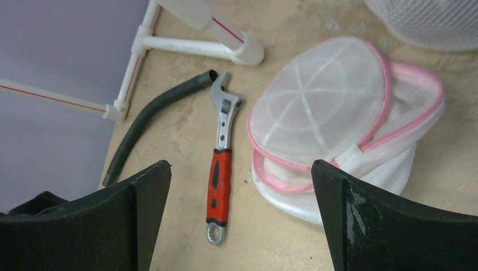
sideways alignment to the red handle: Left: 32 millimetres
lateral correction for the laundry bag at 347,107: Right
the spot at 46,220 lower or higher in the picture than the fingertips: Lower
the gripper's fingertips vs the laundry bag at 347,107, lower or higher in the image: Lower
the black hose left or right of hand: Left
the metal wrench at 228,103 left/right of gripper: Left
